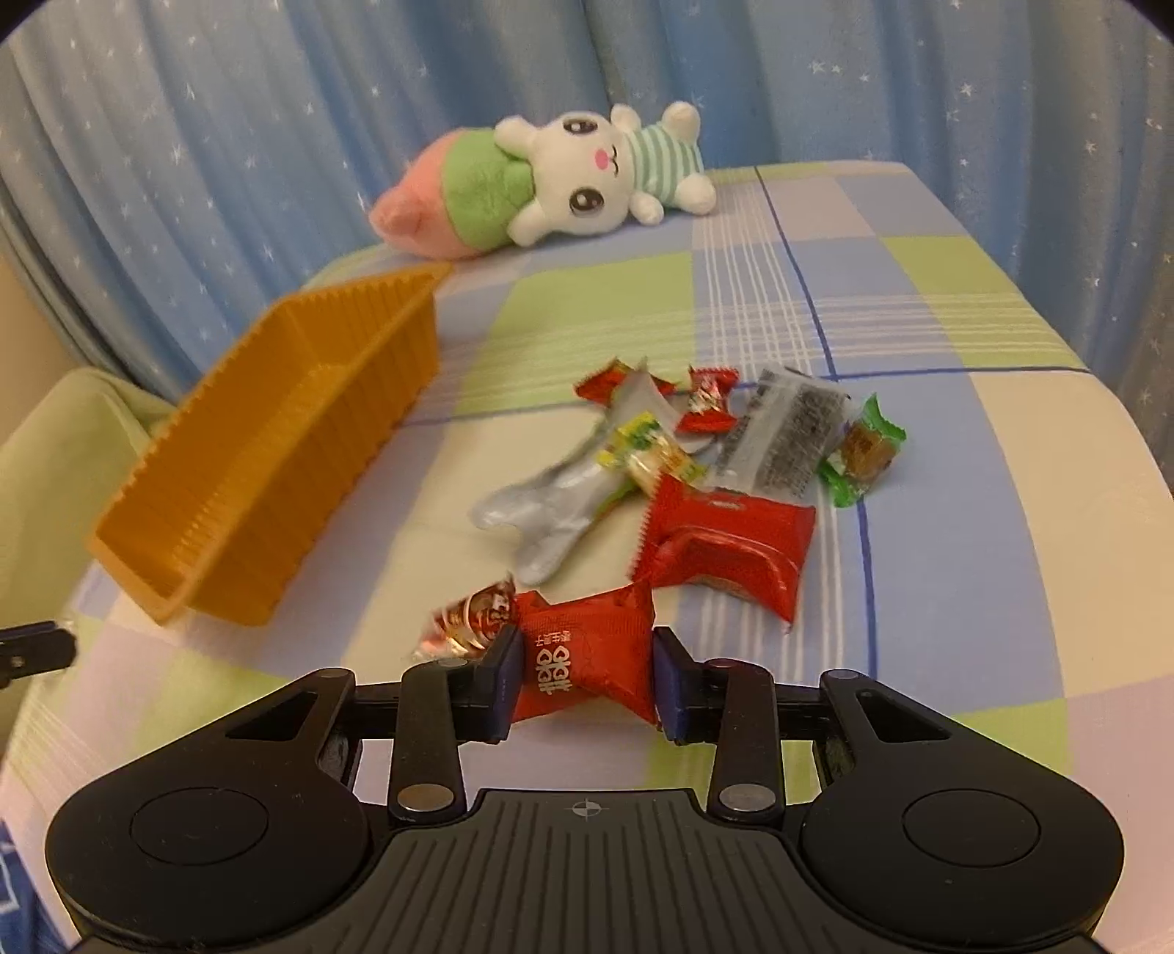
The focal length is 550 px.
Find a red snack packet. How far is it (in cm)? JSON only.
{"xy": [743, 544], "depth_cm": 17.4}
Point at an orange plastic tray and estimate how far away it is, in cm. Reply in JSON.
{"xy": [213, 551], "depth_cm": 20.4}
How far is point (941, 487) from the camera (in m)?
0.194
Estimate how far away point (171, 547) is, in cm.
32.8
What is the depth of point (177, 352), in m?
1.008
